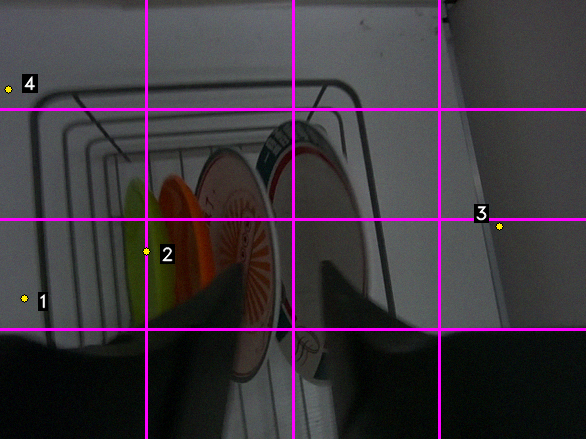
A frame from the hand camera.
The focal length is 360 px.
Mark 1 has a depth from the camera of 0.335m.
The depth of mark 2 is 0.246m.
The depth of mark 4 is 0.352m.
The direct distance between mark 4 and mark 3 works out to 0.574m.
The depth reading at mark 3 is 0.463m.
